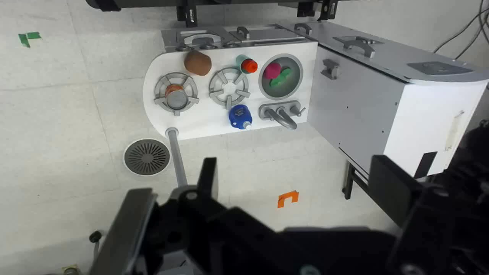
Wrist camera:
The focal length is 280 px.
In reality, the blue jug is 7.6 centimeters wide.
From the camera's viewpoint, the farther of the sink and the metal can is the sink.
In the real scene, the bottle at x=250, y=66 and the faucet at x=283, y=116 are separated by 22.4 centimeters, point to point.
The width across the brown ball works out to 8.0 centimeters.
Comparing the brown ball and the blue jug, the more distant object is the blue jug.
